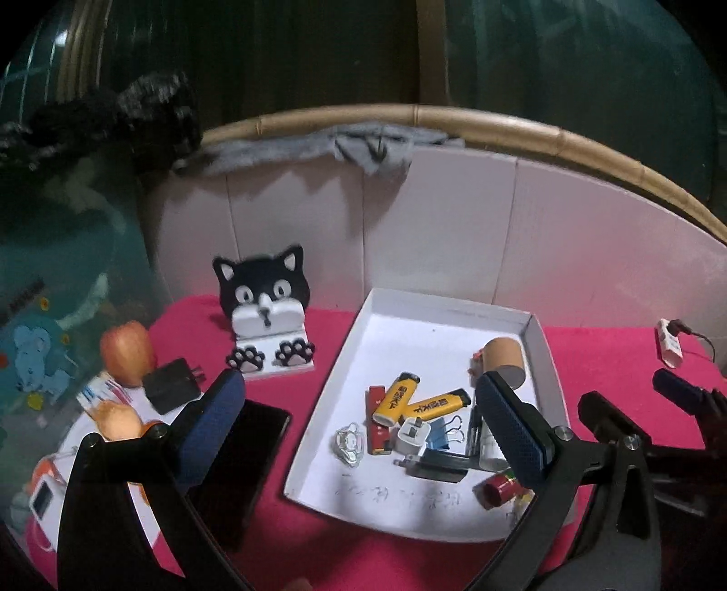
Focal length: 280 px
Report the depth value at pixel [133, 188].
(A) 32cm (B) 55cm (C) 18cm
A

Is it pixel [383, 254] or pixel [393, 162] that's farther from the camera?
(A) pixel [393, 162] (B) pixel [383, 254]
B

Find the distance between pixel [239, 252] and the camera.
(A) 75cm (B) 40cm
B

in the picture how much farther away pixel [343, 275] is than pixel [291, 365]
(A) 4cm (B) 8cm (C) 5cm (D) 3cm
B

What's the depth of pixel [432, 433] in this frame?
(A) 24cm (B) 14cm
A

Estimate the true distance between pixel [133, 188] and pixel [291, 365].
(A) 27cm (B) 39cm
B

